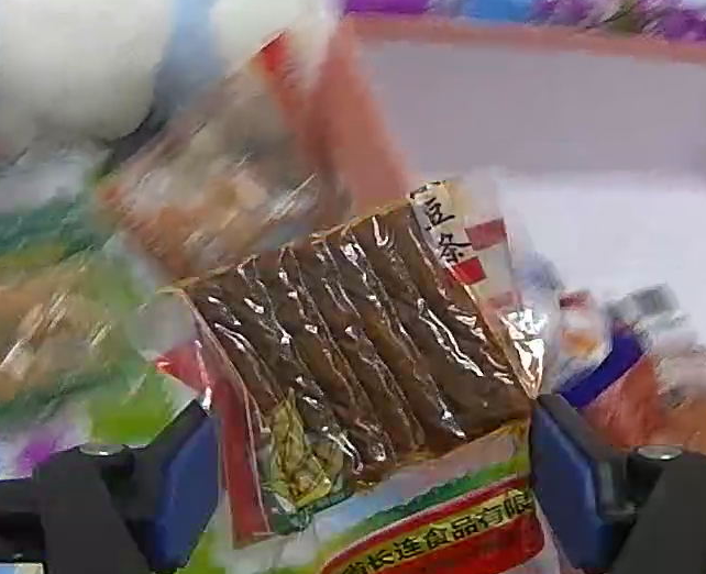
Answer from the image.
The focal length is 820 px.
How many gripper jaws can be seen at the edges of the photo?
Two
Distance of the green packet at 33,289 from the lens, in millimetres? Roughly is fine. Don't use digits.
four hundred twelve millimetres
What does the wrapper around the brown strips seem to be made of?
It seems to be made of clear, shiny plastic with printed areas.
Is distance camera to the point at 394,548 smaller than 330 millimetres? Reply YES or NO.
YES
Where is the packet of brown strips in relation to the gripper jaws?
The packet is between the two gripper jaws.
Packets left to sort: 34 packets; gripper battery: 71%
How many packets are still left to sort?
34 packets
